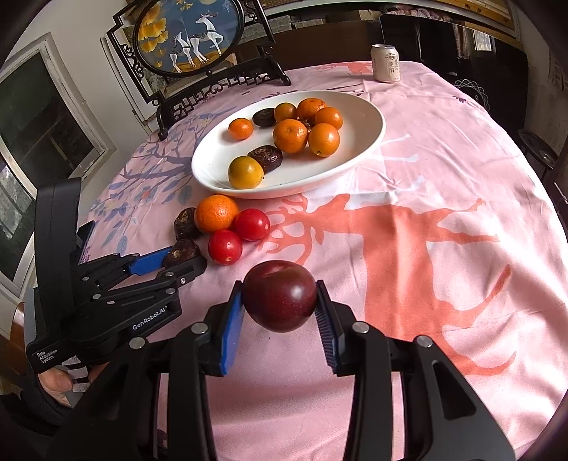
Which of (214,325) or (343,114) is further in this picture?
(343,114)

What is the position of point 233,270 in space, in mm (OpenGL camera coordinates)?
(-43, -34, -188)

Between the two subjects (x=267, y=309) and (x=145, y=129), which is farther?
(x=145, y=129)

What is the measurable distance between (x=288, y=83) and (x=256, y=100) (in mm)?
115

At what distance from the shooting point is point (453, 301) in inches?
4.49

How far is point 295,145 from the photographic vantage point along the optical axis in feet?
0.741

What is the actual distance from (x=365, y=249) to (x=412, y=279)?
4.5cm

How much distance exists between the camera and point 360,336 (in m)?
0.070

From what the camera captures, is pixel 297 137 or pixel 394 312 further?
pixel 297 137

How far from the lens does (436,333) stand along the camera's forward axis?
4.24 inches

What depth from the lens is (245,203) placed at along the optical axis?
233 mm

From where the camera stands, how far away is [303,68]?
560mm

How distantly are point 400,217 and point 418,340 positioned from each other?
12.1 centimetres

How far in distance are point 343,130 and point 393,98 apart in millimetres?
153

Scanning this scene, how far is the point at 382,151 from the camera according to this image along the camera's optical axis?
224mm

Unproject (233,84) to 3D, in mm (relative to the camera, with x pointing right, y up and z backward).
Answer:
(-135, 418, -504)

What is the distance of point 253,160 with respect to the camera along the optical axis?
21.5cm

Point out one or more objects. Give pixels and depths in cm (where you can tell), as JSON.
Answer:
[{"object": "round deer painting", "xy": [187, 38]}, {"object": "pale drink can", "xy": [384, 64], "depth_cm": 32.3}, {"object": "dark red plum", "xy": [279, 294], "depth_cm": 10.1}]
